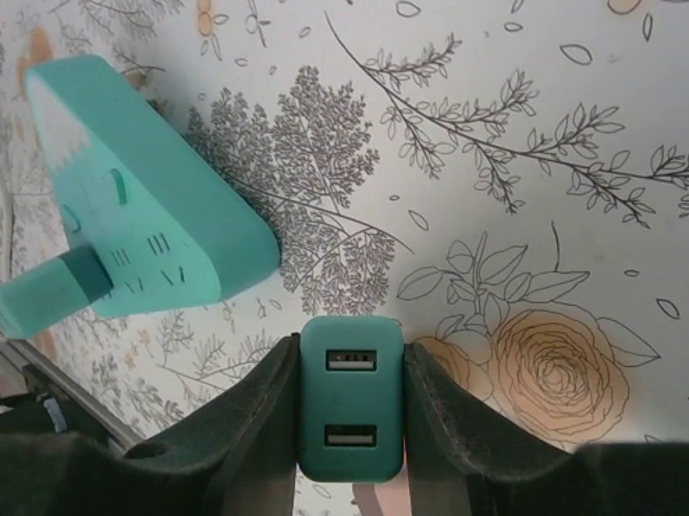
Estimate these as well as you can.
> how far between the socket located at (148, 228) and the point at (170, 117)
Approx. 6.7 centimetres.
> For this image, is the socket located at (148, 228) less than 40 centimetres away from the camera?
Yep.
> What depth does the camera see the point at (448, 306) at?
Approx. 16.6 centimetres.
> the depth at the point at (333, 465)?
Approx. 12.3 centimetres.
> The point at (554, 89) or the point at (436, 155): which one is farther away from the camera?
The point at (436, 155).
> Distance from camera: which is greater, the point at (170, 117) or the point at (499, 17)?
The point at (170, 117).
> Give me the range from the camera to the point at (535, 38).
Approx. 13.1 centimetres.
